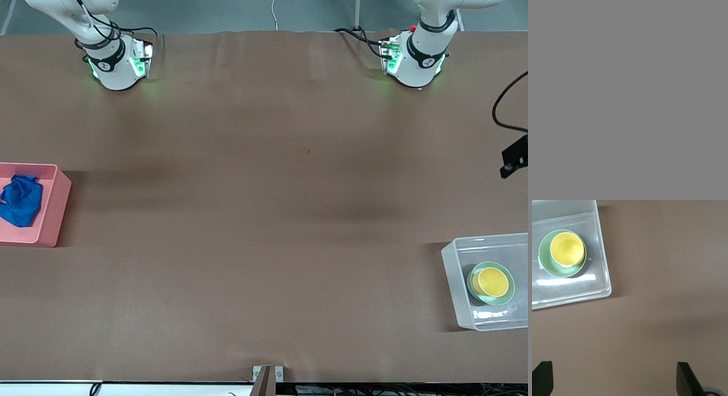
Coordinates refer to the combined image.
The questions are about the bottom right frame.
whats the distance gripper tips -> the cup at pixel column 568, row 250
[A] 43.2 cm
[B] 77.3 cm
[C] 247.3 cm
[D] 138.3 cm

[A]

